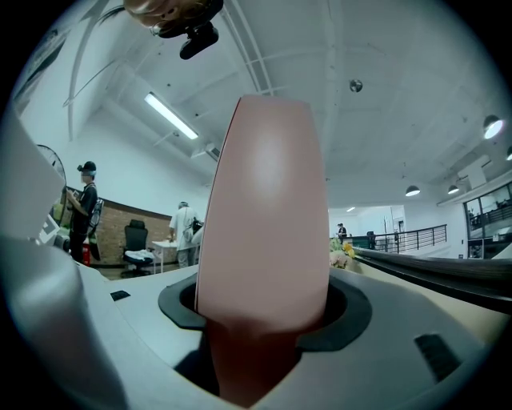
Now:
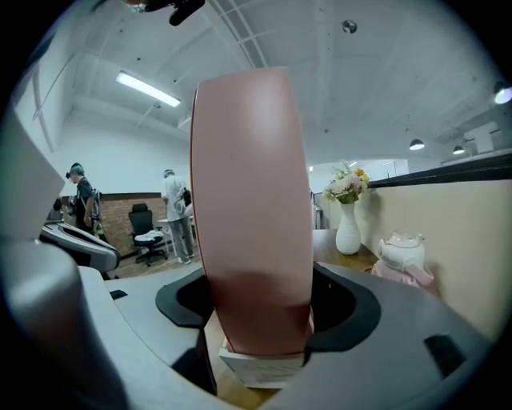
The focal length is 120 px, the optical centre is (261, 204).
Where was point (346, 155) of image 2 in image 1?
[346, 202]
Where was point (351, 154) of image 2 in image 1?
[351, 201]
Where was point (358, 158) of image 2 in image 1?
[357, 204]
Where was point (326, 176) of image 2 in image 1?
hidden
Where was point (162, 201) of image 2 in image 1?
[160, 223]
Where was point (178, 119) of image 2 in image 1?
[193, 151]
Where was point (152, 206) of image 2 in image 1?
[149, 225]
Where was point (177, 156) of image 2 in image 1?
[185, 183]
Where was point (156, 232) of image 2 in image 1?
[147, 253]
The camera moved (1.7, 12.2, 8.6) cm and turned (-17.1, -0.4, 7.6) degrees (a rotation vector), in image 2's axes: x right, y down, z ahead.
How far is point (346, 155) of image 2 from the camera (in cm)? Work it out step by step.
Match in image 1: (346, 202)
Lens distortion: too large to triangulate
Depth ≈ 364.5 cm
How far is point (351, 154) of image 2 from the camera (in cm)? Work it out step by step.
Match in image 1: (351, 201)
Lens distortion: too large to triangulate
Depth ≈ 354.6 cm
